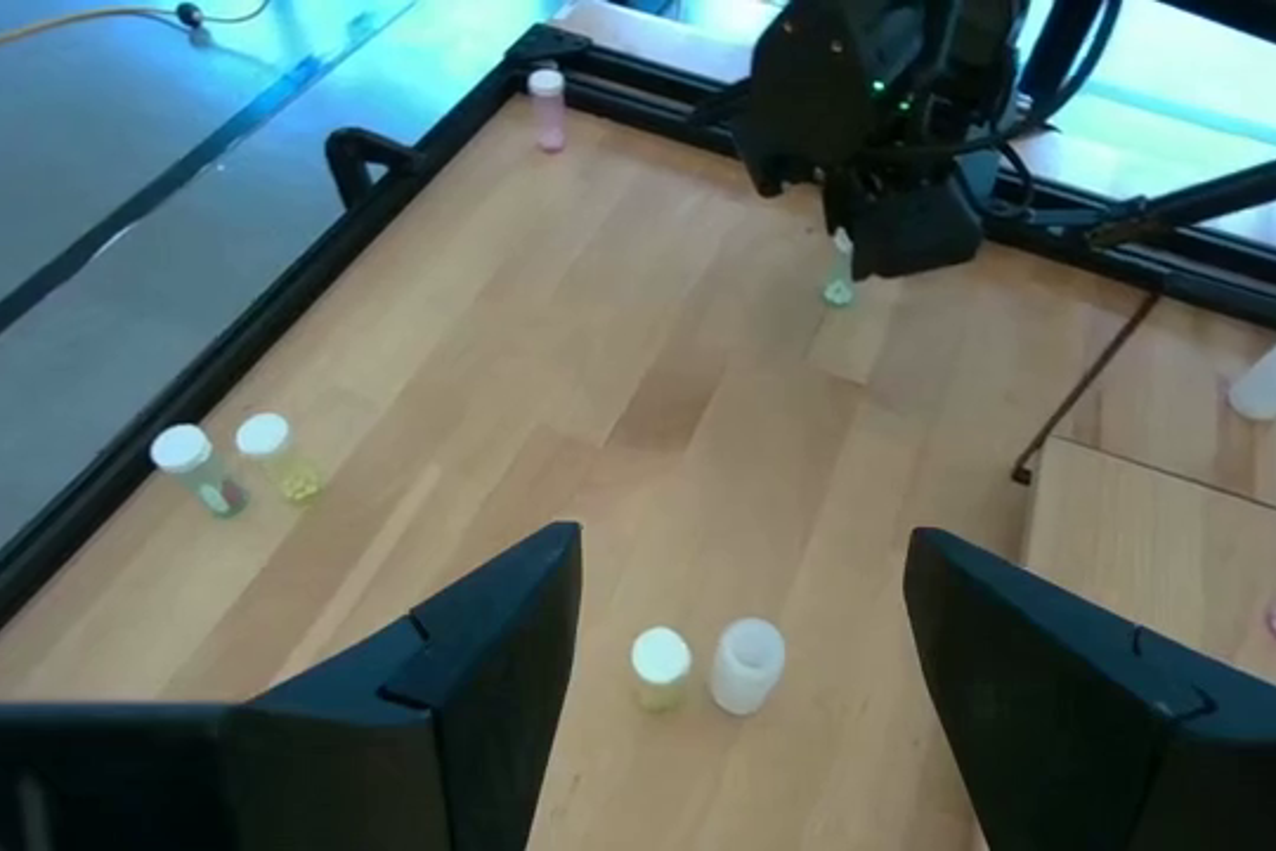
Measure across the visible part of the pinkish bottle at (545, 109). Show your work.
Actual size ≈ 6.4 cm
Edge pixels: (545, 69), (545, 150)
Size in pixels = 150 - 69 = 81 px
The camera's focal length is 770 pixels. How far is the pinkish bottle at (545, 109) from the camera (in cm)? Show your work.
Depth = focal length * actual size / size in pixels = 770 * 6.4 / 81 = 60.8 cm
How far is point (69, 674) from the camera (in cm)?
39.7
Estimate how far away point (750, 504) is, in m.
0.48
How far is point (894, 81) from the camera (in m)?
0.39
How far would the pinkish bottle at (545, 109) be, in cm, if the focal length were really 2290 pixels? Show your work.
Depth = focal length * actual size / size in pixels = 2290 * 6.4 / 81 = 180.9 cm
